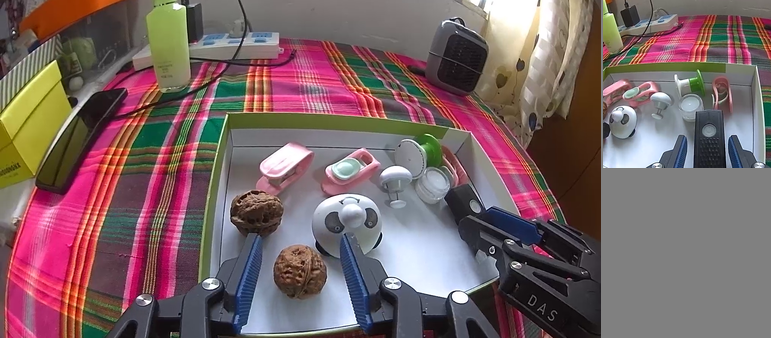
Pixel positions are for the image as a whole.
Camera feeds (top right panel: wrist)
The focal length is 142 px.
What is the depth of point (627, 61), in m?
0.26
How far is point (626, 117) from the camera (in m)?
0.15
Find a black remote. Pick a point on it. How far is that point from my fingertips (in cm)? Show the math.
Where the fingertips would meet: pixel (707, 143), depth ≈ 12.9 cm
Black remote: pixel (709, 143), depth ≈ 11.8 cm
Ahead = object depth - fingertip depth = 11.8 - 12.9 = -1.1 cm
Right of the fingertips ≈ 0.2 cm
Down from the fingertips ≈ -0.2 cm
Straight-line distance = sqrt(ahead^2 + right^2 + down^2) = sqrt((-1.1)^2 + 0.2^2 + (-0.2)^2) = 1.1 cm
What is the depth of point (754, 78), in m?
0.16
